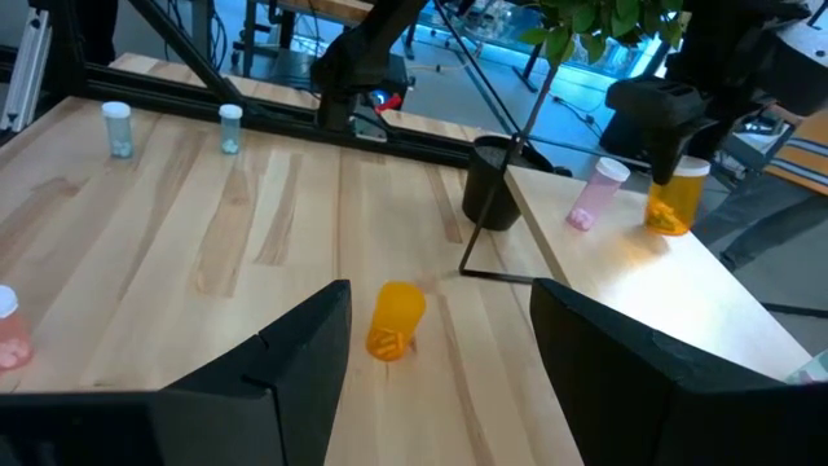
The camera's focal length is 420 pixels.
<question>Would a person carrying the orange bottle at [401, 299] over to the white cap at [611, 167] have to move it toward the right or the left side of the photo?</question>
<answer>right</answer>
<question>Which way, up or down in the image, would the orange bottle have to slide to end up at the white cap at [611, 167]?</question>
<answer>up</answer>
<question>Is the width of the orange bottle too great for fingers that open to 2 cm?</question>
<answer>yep</answer>
